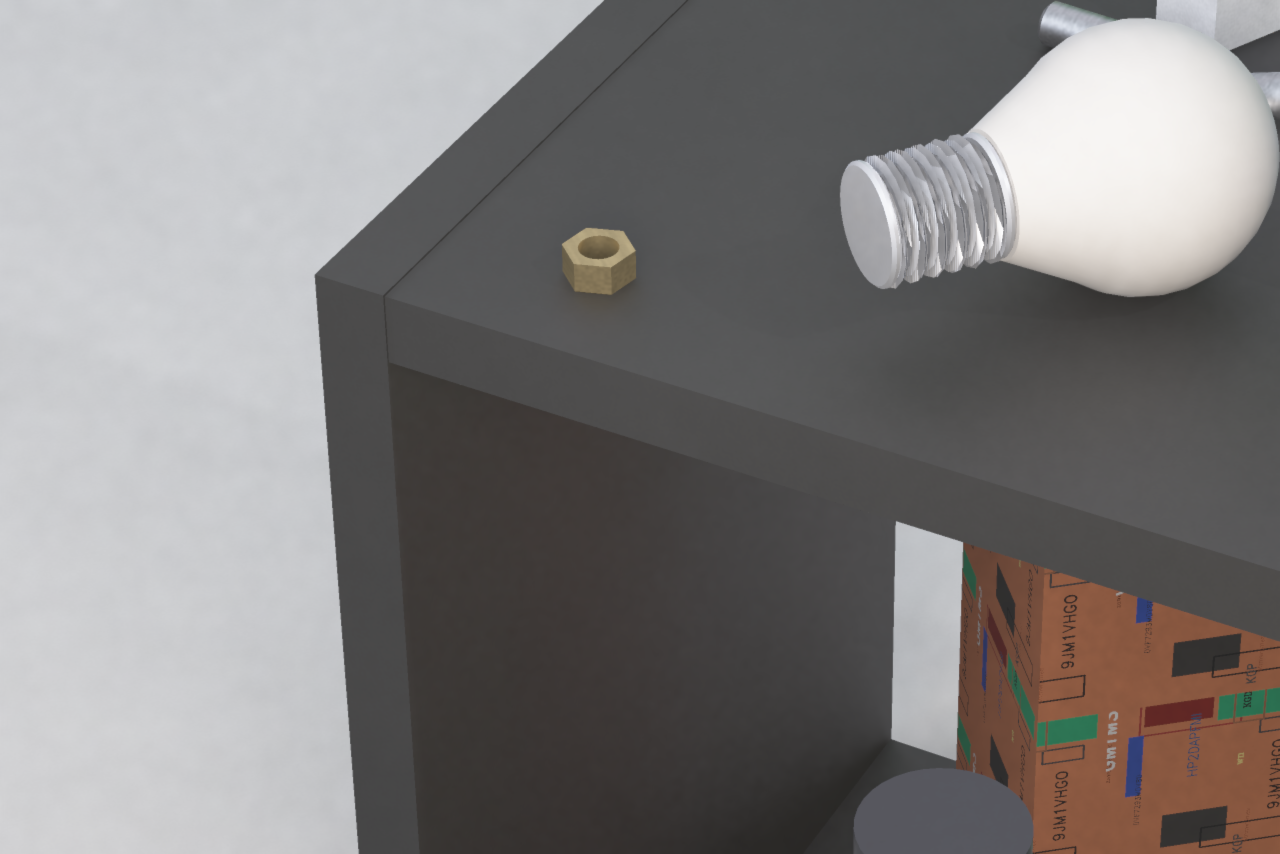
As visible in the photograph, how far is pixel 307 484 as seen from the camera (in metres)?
1.33

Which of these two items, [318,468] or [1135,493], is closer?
[1135,493]

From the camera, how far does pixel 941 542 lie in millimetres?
1303

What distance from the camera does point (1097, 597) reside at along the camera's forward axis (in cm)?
98.9

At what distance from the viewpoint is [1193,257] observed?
0.84 metres

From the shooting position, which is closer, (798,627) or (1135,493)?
(1135,493)

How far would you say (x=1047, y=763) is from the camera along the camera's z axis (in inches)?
39.98

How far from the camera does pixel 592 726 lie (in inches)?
40.19

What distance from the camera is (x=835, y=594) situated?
3.734 ft

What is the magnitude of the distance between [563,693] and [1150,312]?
201mm

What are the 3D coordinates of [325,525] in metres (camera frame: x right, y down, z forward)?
(-0.094, 0.029, 1.315)

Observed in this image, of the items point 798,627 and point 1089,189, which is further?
point 798,627

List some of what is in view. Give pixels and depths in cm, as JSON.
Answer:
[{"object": "nut", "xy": [599, 261], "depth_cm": 86.5}]

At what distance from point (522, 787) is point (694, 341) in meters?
0.17

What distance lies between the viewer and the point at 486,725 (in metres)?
0.97

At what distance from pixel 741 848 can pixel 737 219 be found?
28.3 centimetres

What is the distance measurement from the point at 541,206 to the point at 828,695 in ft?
0.96

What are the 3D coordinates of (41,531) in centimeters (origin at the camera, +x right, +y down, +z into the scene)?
(-17.8, 3.1, 131.6)
